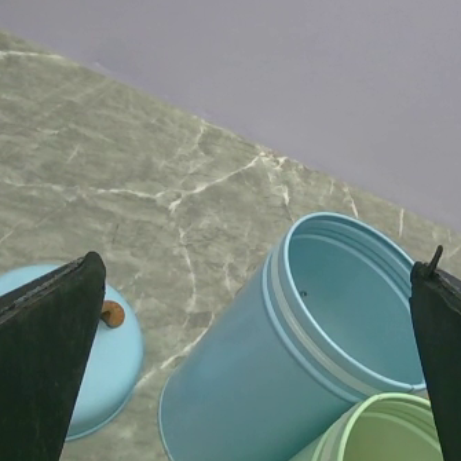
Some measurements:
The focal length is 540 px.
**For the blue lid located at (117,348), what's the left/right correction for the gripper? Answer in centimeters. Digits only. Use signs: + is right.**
-9.2

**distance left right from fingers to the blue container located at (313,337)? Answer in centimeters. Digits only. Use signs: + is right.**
+2.2

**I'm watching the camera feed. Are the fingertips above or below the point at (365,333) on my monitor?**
above

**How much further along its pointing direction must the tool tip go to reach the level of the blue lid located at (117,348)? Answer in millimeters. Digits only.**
60

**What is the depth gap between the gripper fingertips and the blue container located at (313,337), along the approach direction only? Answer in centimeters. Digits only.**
2.7

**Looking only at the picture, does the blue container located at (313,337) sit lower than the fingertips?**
yes

